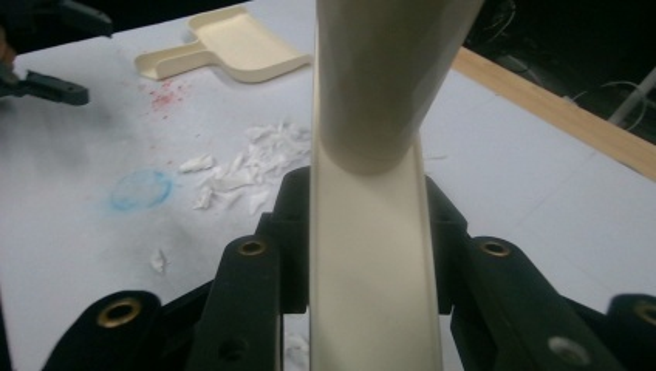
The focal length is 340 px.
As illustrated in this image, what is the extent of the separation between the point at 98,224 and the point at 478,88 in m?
0.423

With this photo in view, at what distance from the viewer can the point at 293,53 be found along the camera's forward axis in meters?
0.437

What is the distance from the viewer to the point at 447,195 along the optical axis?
299mm

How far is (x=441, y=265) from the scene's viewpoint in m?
0.078

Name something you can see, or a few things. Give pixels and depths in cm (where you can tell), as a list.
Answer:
- torn white paper scraps (248, 166): 30.7 cm
- cream brush (372, 101)

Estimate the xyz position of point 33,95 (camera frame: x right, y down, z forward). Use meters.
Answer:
(-0.237, -0.073, 0.270)

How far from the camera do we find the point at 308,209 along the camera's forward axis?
86 mm

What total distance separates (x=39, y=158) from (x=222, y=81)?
19.2 centimetres

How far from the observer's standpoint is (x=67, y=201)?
0.275 metres

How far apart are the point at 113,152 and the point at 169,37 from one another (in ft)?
0.724

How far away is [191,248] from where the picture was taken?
253 mm

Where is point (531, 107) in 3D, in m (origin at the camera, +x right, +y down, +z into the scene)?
(0.258, -0.098, 0.423)

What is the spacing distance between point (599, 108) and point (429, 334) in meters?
1.848

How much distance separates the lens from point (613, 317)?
2.33 inches

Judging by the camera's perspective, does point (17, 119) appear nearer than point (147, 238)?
No

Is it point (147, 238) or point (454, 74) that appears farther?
point (454, 74)

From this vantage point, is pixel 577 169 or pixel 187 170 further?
pixel 577 169

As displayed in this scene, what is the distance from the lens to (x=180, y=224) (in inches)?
10.45
